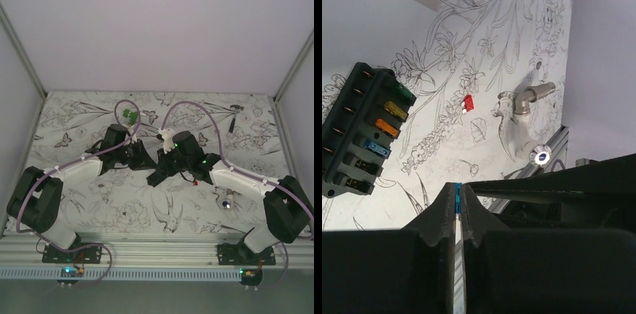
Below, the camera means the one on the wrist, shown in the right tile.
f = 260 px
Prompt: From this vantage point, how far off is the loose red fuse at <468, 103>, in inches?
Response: Roughly 12.6 inches

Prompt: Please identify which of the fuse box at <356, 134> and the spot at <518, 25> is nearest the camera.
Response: The fuse box at <356, 134>

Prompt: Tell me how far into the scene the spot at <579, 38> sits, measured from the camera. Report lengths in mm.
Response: Roughly 608 millimetres

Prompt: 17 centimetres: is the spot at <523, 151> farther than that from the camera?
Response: Yes

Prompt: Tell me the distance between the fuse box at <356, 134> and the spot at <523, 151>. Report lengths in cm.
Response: Roughly 30.1 centimetres

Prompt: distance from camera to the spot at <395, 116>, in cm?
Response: Roughly 19.6 centimetres

